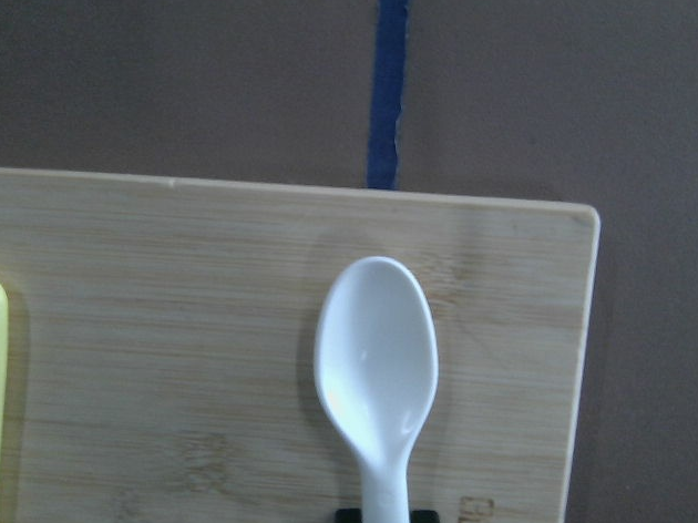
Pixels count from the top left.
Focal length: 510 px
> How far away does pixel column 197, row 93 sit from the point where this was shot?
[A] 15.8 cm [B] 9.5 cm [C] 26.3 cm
A
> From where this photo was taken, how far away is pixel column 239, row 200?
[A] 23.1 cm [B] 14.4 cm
B
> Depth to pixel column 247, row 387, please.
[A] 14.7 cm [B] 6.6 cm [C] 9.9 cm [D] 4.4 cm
A
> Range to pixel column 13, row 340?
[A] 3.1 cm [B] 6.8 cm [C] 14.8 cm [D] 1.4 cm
C
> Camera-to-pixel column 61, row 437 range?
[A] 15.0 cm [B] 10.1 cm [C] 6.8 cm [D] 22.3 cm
A
